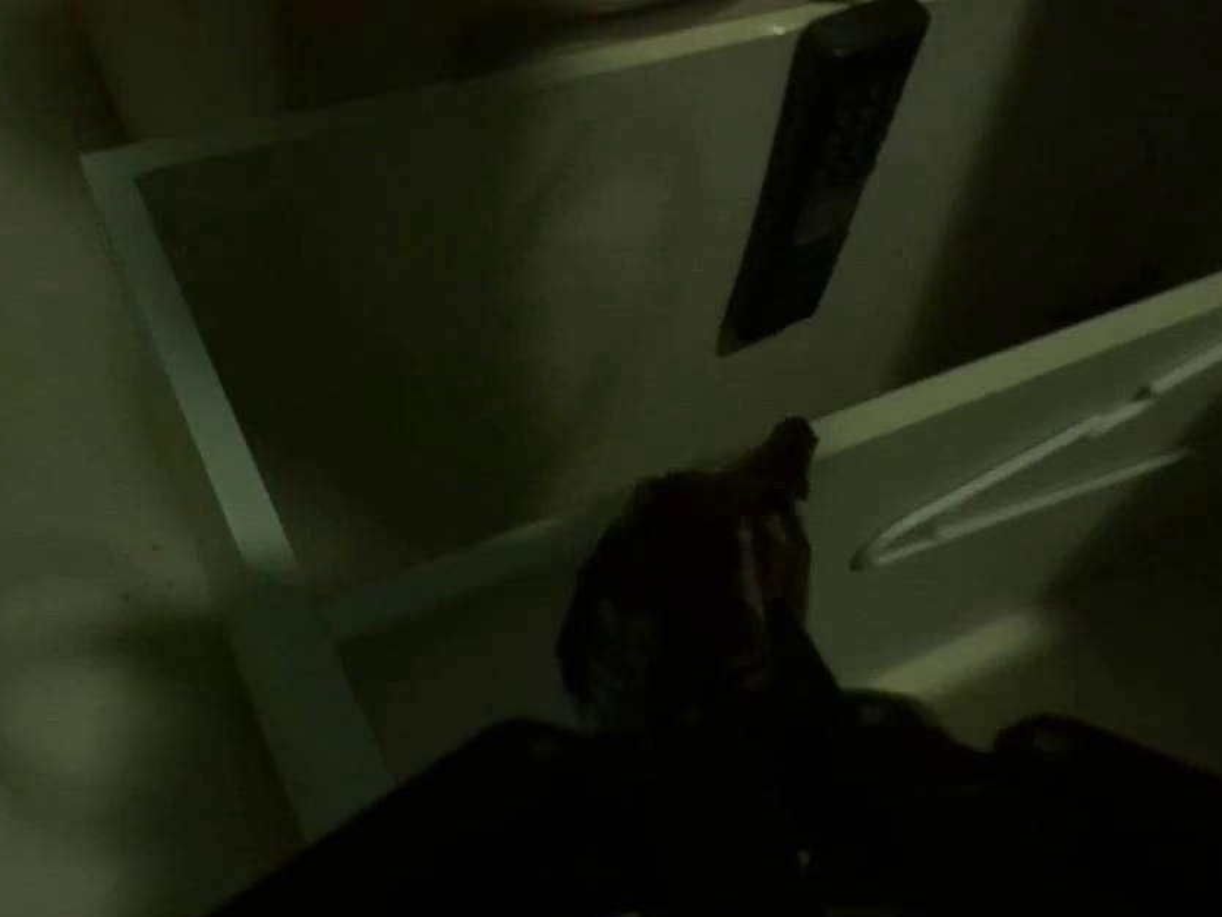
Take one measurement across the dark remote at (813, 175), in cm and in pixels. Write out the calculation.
Real size ≈ 4.9 cm
Opposite edges: (767, 158), (862, 193)
Size in pixels = √((862 − 767)² + (193 − 158)²) = 101 px
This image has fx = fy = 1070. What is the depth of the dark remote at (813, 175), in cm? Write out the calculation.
Depth = focal length × real size ÷ size in pixels = 1070 × 4.9 ÷ 101 = 51.9 cm
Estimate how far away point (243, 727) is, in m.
0.707
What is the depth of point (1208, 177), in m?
0.732
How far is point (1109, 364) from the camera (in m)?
0.385
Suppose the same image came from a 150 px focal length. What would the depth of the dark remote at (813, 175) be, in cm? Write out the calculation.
Depth = focal length × real size ÷ size in pixels = 150 × 4.9 ÷ 101 = 7.3 cm
